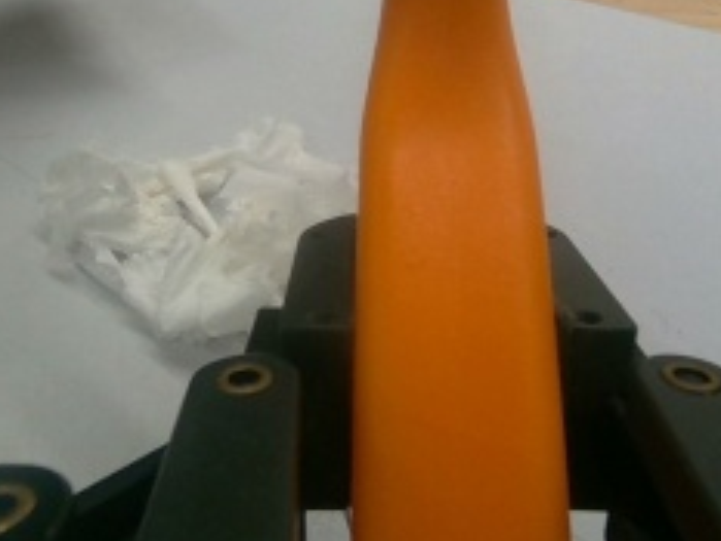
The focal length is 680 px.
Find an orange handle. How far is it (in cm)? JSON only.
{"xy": [462, 477], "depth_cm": 6.6}
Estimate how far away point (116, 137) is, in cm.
33.3
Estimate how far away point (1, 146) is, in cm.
33.2
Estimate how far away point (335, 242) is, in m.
0.10
